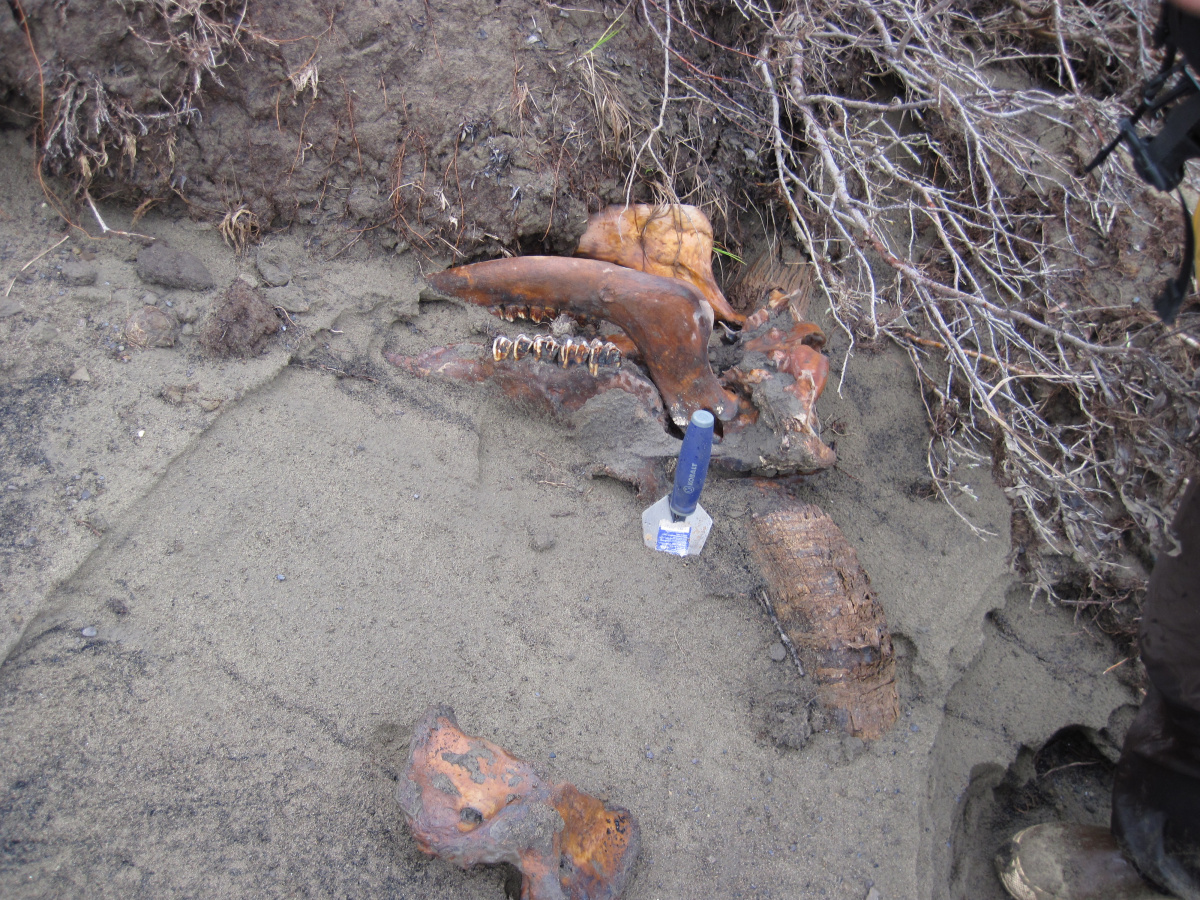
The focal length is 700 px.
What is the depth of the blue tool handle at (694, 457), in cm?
197.8
